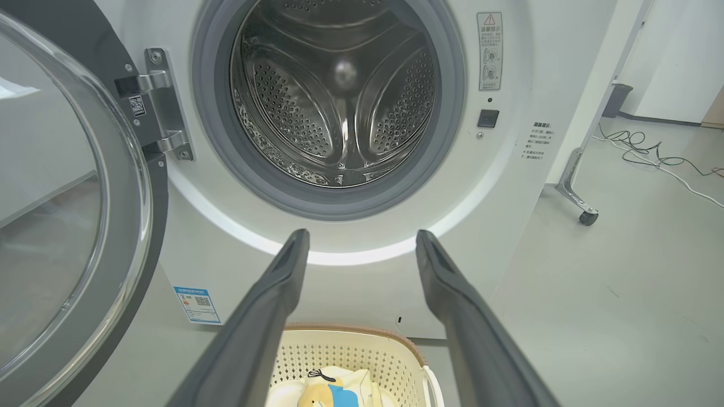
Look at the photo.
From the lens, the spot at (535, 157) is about 35.0 cm away.
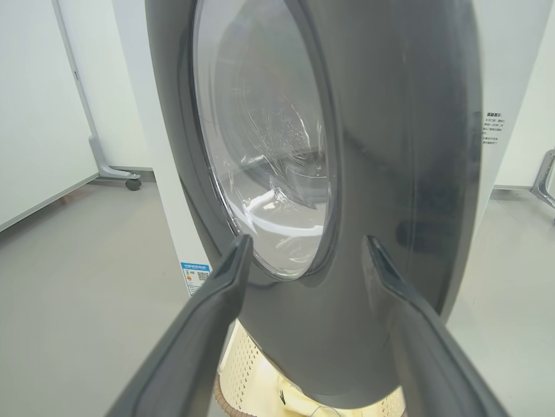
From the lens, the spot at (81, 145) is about 122.4 cm away.
